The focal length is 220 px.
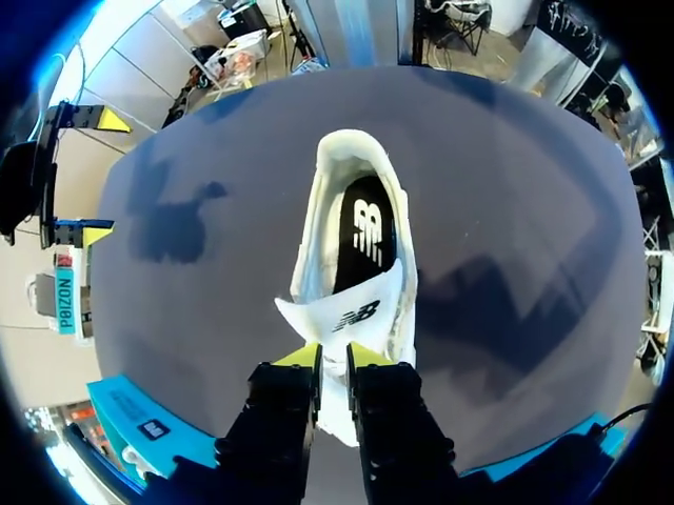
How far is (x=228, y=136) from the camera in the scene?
30.1 cm

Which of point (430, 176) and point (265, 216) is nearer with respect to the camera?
point (430, 176)

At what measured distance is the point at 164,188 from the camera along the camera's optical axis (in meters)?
0.32

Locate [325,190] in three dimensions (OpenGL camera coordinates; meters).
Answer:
(-0.007, 0.052, -0.168)

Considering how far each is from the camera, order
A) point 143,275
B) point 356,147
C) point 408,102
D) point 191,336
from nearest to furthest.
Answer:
point 356,147 → point 408,102 → point 191,336 → point 143,275

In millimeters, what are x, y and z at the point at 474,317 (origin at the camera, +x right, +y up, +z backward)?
(152, -65, -204)

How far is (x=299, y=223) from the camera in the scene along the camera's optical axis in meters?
0.26

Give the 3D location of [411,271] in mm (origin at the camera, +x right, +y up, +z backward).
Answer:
(50, -10, -142)

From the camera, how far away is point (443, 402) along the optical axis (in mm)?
197

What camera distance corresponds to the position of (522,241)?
199 mm

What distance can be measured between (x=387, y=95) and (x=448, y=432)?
0.47 meters

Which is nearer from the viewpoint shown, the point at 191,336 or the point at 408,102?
the point at 408,102

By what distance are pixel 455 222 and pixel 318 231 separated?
0.15 m

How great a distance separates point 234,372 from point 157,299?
201 mm

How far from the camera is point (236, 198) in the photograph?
10.98 inches

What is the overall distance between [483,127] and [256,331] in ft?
1.35

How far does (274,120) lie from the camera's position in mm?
284

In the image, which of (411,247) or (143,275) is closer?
(411,247)

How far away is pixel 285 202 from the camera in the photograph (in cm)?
26.2

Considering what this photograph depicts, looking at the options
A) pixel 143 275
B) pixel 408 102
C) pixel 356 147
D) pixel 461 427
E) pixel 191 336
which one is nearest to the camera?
pixel 356 147

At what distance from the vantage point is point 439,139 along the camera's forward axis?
232 millimetres

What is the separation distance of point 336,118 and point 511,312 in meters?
0.33

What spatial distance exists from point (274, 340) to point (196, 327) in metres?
0.14
